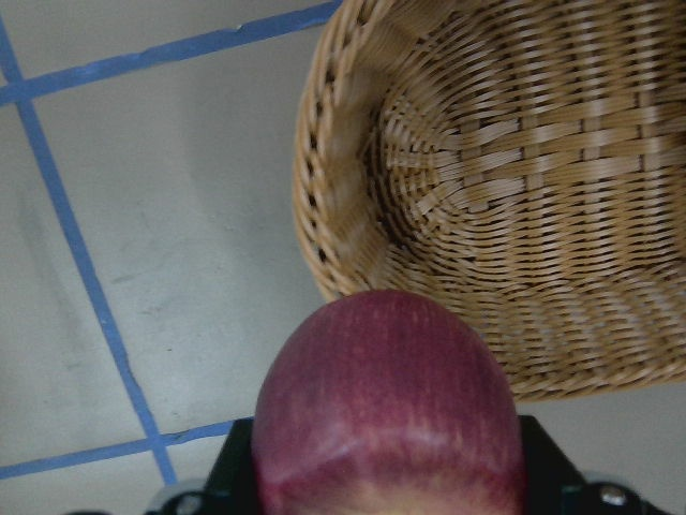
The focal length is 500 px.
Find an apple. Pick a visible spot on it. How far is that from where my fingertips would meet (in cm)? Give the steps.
Where the fingertips would meet: at (381, 437), depth ≈ 16.0 cm
Apple: at (387, 415), depth ≈ 12.5 cm
Forward = object depth − fingertip depth = 12.5 − 16.0 = -3.5 cm
Right of the fingertips ≈ -0.1 cm
Down from the fingertips ≈ -1.8 cm
Total distance = √(forward² + right² + down²) = √((-3.5)² + (-0.1)² + (-1.8)²) = 3.9 cm
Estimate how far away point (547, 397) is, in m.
0.26
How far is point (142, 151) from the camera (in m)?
0.29
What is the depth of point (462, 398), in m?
0.13
